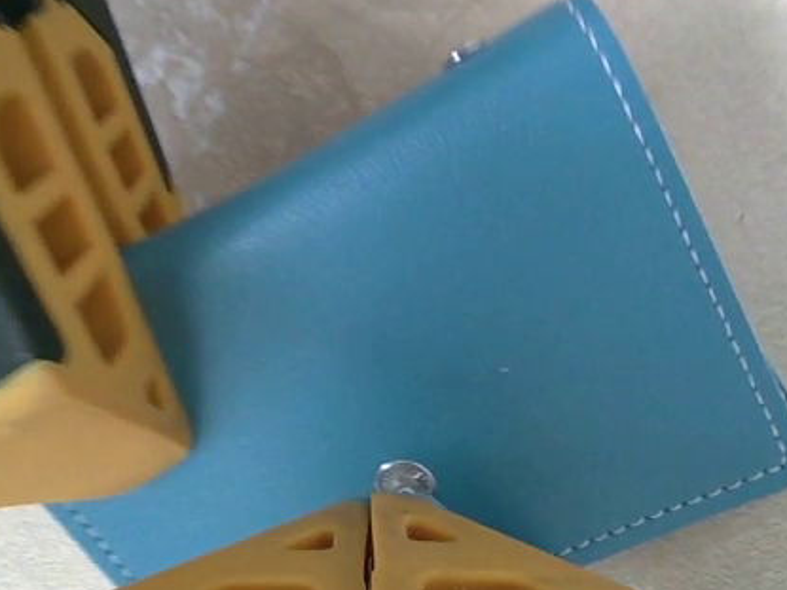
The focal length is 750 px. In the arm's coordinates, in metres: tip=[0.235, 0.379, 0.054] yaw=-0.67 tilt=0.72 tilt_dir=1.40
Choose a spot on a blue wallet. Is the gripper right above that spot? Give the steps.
Blue wallet: pixel (478, 291)
Where the gripper would land: (461, 488)
Offset right in the image ≈ 0.014 m
Offset up in the image ≈ 0.031 m
Image right, in the arm's axes = (cos(yaw), sin(yaw)) = (cos(-0.67), sin(-0.67)) = (0.784, -0.621)
Image up, in the arm's axes = (-sin(yaw), cos(yaw)) = (0.621, 0.784)
Move = offset right · image right + offset up · image up = 0.014 · (0.784, -0.621) + 0.031 · (0.621, 0.784) = (0.030, 0.016) m
Target = tip + move = (0.235, 0.379) + (0.030, 0.016) = (0.265, 0.395) m
Length of the move = √(0.030² + 0.016²) = 0.034 m
Lined up (within 0.02 m)? 0.034 ≥ 0.02, so no
